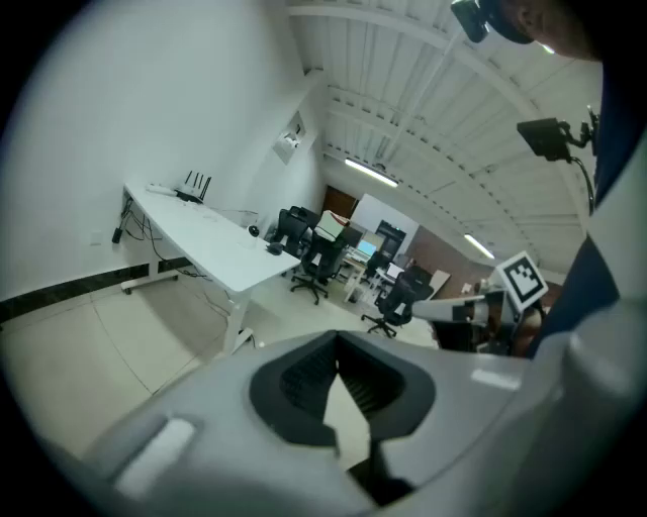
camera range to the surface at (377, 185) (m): 3.7
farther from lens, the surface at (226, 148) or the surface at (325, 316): surface at (325, 316)
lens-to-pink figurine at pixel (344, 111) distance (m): pink figurine not found
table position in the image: (212, 246)
